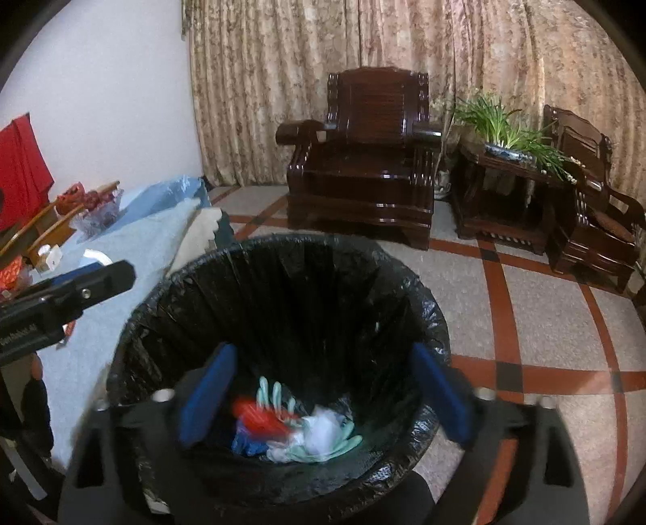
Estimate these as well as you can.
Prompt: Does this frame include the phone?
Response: No

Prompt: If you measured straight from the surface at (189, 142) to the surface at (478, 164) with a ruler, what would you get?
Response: 2591 millimetres

